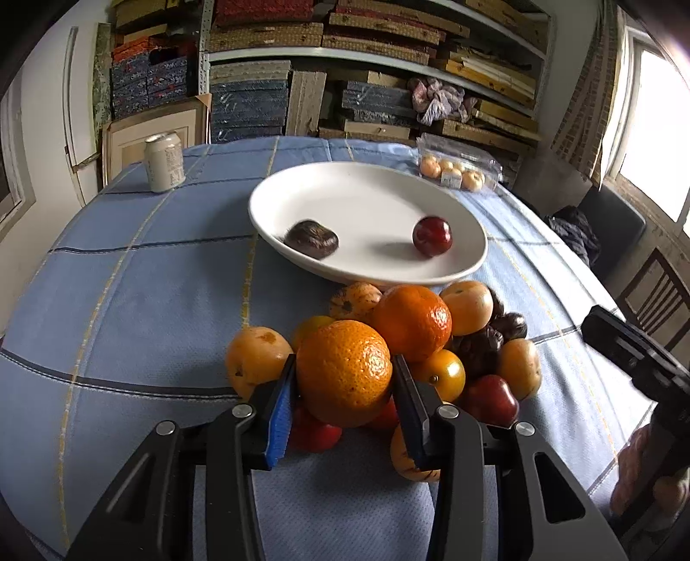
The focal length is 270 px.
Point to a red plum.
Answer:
[432, 236]

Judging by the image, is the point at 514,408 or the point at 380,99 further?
the point at 380,99

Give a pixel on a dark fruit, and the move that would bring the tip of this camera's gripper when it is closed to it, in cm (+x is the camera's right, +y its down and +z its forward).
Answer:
[311, 240], offset (-2.9, -7.9, 8.4)

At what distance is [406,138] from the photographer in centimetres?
121.8

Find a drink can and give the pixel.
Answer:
(164, 162)

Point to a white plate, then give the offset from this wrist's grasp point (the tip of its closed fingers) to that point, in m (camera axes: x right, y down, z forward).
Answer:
[367, 202], offset (0.027, -0.153, 0.199)

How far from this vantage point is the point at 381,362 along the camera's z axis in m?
0.105

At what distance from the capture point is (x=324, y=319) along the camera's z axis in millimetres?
160

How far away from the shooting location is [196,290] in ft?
0.660

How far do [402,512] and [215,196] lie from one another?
0.393 m

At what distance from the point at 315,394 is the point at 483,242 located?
0.232 metres

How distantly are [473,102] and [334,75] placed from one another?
2.454 ft

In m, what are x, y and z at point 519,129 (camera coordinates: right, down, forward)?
(1.010, -0.961, 1.080)

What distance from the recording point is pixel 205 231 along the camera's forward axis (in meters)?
0.259

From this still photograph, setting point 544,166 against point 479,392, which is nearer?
point 479,392

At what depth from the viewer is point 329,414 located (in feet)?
0.322

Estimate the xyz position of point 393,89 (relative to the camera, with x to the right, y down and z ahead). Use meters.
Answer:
(0.236, -1.028, 1.031)

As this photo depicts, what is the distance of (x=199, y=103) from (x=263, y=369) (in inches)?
52.17

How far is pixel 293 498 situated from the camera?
111 millimetres

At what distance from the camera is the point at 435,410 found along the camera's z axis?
0.257 ft

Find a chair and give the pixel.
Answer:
(655, 294)

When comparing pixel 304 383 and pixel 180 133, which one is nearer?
pixel 304 383
